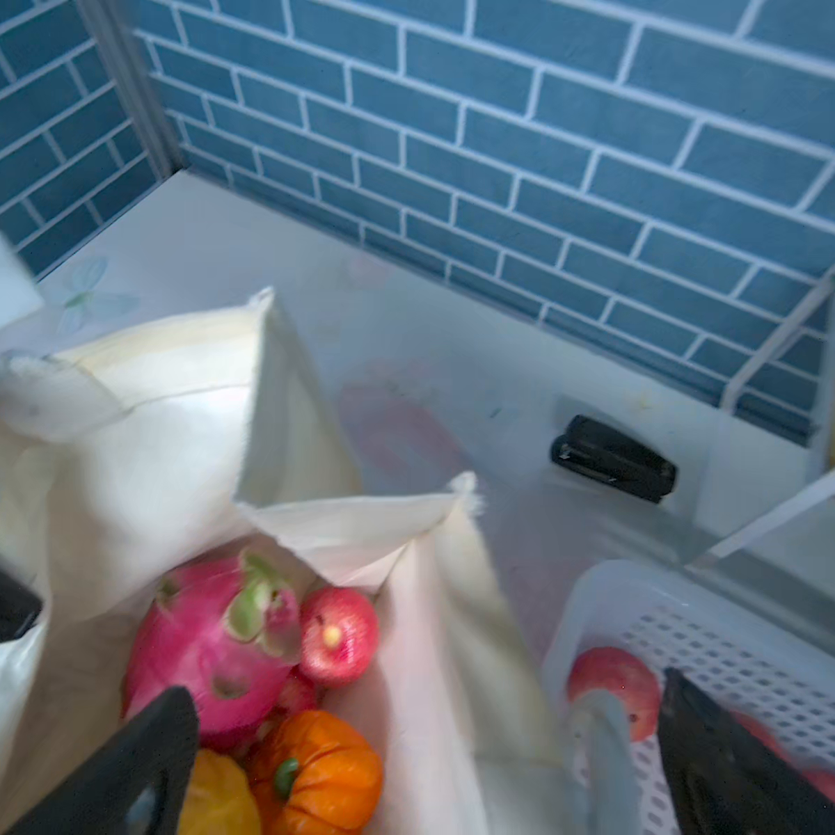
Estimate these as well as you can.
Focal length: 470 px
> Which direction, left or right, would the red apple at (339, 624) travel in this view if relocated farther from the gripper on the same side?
Left.
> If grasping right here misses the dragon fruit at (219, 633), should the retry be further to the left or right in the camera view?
Left.
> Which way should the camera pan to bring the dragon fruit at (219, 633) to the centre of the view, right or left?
Left.
